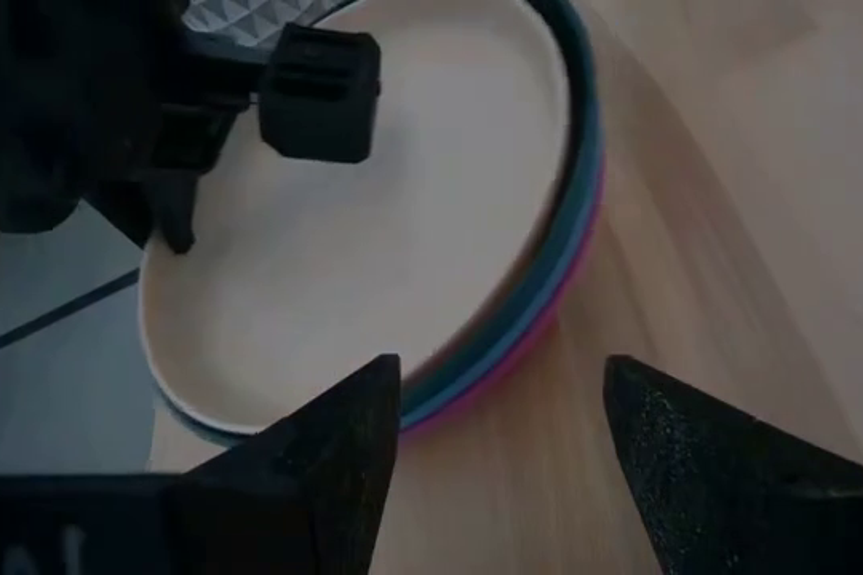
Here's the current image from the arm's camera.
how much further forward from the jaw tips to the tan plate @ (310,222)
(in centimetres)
11.4 cm
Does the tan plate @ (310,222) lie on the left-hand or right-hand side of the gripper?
left
